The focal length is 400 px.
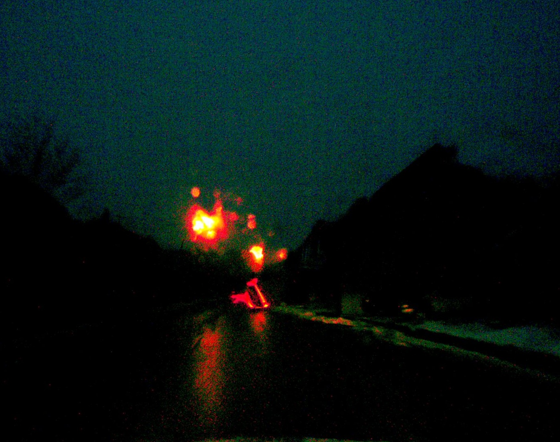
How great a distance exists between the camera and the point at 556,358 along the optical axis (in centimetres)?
781

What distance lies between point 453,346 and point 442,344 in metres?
0.50

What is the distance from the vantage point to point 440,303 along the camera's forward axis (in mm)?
16950

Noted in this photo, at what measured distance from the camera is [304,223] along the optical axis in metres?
36.7

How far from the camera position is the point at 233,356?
29.1 feet

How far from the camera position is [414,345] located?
10.4m

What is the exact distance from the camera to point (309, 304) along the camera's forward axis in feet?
98.4

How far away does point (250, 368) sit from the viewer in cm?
729

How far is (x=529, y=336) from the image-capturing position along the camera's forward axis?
1007cm

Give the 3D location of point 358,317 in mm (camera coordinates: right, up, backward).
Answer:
(4023, -4815, -19958)

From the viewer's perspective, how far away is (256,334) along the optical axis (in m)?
13.3

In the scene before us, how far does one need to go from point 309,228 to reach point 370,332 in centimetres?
2258

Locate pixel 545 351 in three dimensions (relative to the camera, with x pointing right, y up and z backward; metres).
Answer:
(5.69, -2.73, -8.35)

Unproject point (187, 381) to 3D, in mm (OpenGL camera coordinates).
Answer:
(-1581, -2671, -6391)

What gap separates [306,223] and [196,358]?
28669 mm
